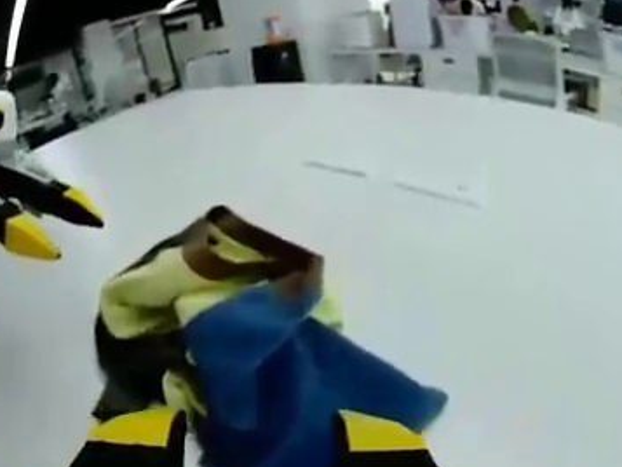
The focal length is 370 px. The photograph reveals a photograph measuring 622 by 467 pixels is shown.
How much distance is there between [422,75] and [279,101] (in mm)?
1500

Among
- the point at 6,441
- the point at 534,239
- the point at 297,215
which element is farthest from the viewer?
the point at 297,215

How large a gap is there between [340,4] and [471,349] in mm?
3205

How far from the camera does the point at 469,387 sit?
0.210 metres

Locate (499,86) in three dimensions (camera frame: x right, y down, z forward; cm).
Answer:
(112.9, -83.9, 183.8)

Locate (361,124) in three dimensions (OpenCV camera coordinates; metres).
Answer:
(0.106, -0.217, 0.718)

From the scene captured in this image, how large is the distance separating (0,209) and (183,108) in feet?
4.022

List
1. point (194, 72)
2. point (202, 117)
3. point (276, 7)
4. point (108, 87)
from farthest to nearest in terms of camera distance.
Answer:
1. point (108, 87)
2. point (276, 7)
3. point (194, 72)
4. point (202, 117)

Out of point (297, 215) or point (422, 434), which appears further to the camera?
point (297, 215)

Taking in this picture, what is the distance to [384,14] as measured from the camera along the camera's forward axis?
2.333 m

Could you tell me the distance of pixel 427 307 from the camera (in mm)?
279

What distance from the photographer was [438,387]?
0.705 feet

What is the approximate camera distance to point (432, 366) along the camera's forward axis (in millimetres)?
231

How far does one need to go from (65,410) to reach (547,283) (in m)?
0.410

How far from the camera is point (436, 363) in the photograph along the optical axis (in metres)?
0.232

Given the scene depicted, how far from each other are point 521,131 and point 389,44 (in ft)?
6.956

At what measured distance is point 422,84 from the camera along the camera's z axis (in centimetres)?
218.3

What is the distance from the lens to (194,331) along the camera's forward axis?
0.622ft

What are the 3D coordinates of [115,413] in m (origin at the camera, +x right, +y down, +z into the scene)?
(-0.133, 0.129, 0.212)

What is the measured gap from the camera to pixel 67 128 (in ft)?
13.360

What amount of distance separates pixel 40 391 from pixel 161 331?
13.8 cm

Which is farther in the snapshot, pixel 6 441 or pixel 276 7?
pixel 276 7

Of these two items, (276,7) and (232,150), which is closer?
(232,150)
